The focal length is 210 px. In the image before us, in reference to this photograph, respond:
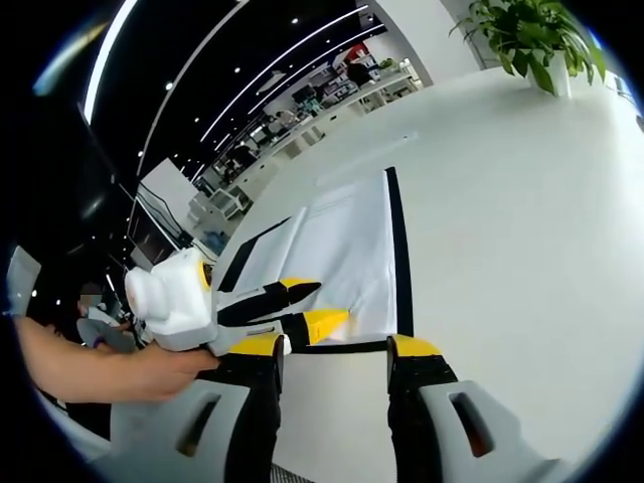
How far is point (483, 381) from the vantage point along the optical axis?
3.81 inches

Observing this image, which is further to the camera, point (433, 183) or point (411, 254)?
point (433, 183)

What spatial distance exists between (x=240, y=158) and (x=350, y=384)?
522.1 centimetres

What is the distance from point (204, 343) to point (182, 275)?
6.3cm

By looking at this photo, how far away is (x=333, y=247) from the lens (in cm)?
29.7

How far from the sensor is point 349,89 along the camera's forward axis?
11.954 feet

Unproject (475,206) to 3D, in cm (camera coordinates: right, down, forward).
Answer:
(16.4, -4.5, 19.9)

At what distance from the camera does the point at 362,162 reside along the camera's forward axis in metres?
0.475

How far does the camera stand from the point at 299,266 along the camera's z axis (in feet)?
1.035

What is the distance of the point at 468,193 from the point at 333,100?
4.254 m

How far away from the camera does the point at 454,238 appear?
0.194 meters

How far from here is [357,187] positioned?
1.247ft

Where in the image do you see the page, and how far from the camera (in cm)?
(352, 243), 27.8 cm

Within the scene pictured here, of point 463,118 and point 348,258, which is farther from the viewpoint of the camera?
point 463,118

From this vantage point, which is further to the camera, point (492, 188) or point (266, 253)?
point (266, 253)

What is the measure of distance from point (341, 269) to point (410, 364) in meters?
0.182

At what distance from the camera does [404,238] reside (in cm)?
23.7

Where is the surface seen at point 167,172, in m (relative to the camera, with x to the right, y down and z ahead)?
(-3.583, -1.613, 3.437)
